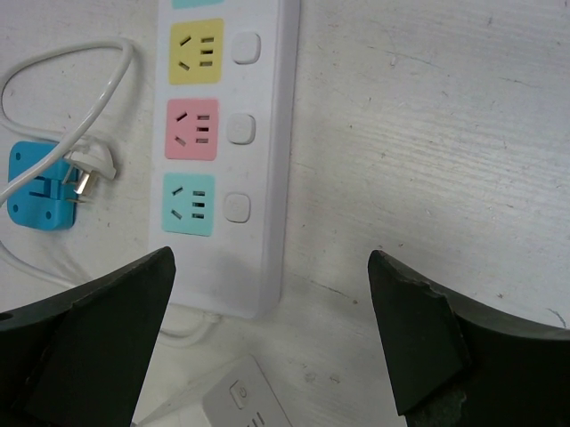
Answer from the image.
Prompt: Suppose someone nudged the plug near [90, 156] farther from the gripper. In the camera's view, would it shift right or left?
Response: left

Prompt: If the plug were moved to the opposite side of the gripper, would it then be to the right of the gripper from the camera's view?
Response: yes

